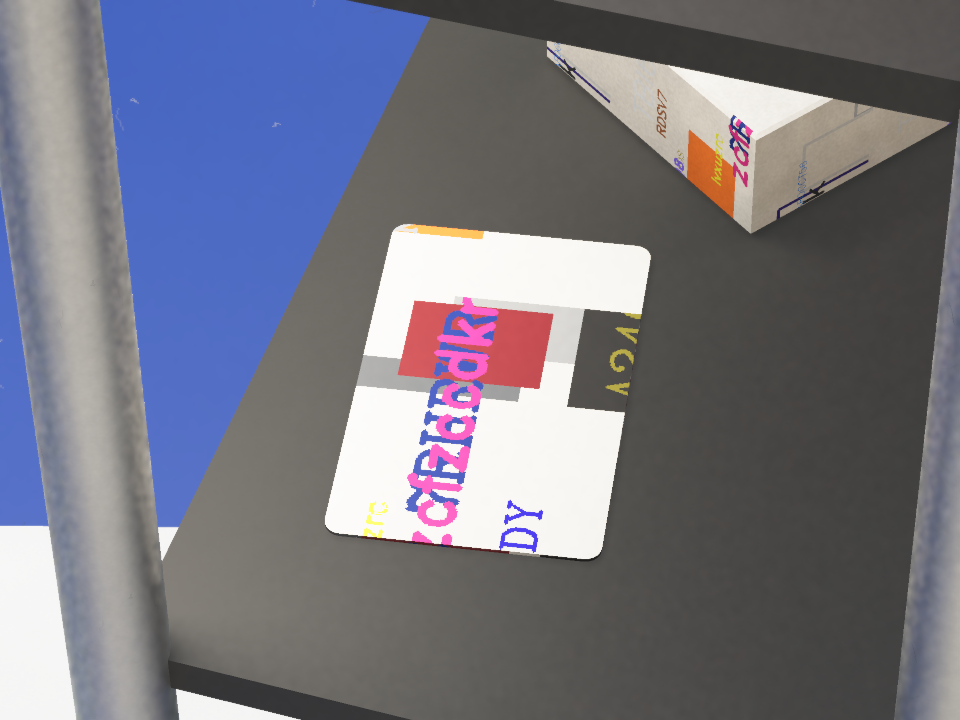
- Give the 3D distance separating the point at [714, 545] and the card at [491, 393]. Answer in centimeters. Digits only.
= 5.8
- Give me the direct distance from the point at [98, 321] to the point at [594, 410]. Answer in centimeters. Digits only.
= 14.5
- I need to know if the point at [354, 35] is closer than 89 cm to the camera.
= no
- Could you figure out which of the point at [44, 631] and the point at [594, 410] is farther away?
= point at [44, 631]
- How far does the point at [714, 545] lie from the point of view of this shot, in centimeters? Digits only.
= 73.0
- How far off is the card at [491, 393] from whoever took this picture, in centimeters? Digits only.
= 75.7
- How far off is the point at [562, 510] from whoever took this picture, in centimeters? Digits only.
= 73.6
